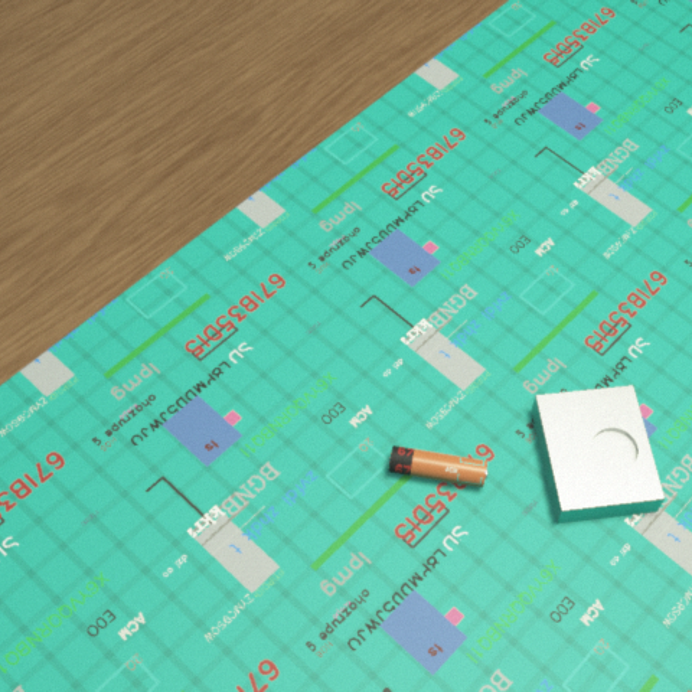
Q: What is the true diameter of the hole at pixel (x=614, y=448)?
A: 1.3 in.
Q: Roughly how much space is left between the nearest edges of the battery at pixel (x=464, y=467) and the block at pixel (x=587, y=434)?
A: 1.6 in.
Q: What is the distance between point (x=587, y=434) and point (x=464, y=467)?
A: 3.5 in.
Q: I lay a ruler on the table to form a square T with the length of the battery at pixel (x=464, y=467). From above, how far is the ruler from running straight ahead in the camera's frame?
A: 11 degrees.
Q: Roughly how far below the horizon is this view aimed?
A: 59 degrees.
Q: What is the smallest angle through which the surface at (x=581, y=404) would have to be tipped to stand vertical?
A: 90 degrees.
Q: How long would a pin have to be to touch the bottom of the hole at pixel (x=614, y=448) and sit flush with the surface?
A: 0.2 in.
